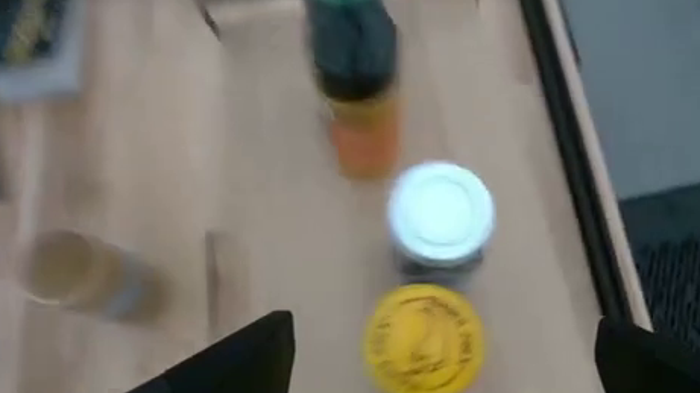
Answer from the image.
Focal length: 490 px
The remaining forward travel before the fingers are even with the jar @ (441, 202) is 4.3 in.
